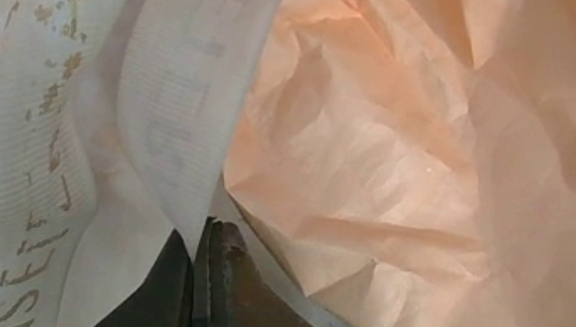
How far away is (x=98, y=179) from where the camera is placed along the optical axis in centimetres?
16.9

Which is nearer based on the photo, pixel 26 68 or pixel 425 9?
pixel 26 68

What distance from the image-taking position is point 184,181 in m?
0.131

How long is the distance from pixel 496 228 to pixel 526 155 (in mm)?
16

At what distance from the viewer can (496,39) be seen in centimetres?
14.7

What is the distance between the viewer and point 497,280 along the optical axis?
15.0 centimetres

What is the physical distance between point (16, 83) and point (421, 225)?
0.266 feet

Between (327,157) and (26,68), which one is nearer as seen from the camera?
(26,68)

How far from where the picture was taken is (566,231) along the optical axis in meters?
0.149

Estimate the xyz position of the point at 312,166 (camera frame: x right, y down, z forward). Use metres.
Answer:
(0.004, 0.000, 0.143)

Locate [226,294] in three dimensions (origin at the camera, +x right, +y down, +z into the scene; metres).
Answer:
(-0.009, 0.019, 0.105)

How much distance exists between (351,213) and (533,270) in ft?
0.125

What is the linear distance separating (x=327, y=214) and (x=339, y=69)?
0.092ft

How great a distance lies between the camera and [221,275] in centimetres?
11.4

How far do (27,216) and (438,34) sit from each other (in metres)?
0.091

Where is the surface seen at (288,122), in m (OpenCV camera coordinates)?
(0.000, -0.008, 0.142)

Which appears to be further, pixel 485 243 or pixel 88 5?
pixel 485 243

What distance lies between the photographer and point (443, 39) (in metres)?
0.148

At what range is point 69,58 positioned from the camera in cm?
12.6

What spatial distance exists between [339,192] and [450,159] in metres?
0.024

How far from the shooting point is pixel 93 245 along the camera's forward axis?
0.571ft
